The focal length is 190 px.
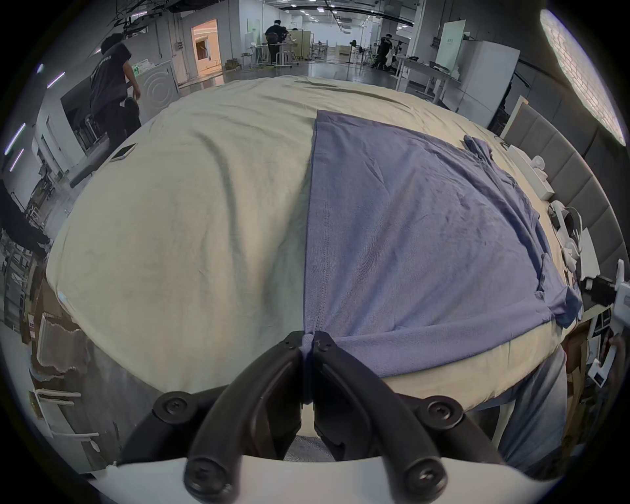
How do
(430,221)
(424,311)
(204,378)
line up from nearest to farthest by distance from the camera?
(204,378), (424,311), (430,221)

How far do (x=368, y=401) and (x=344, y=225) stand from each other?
181 mm

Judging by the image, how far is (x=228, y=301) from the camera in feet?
0.551

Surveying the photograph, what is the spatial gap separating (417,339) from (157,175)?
476 mm

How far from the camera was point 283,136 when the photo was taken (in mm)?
300

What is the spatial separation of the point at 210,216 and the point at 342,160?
8.28 inches

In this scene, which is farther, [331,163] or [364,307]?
[331,163]

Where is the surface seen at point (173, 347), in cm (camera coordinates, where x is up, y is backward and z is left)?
(-9.8, -14.0, 14.6)

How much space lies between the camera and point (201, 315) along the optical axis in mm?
159

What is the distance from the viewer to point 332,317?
161mm

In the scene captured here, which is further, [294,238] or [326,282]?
[294,238]

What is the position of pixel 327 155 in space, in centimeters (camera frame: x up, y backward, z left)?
(15.7, -27.4, -2.0)

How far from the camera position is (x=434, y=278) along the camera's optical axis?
0.184 metres

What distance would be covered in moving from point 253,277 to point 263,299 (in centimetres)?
2.5

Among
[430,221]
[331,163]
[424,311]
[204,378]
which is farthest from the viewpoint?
[331,163]

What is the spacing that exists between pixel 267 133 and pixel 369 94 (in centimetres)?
49.7

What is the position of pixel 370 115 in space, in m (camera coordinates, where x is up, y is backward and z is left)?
(0.362, -0.388, -0.145)

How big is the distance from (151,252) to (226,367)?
0.583 ft

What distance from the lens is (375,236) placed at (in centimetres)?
20.2

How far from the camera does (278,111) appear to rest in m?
0.365

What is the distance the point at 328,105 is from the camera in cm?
40.1

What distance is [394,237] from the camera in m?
0.206

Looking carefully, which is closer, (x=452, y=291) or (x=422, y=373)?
(x=422, y=373)
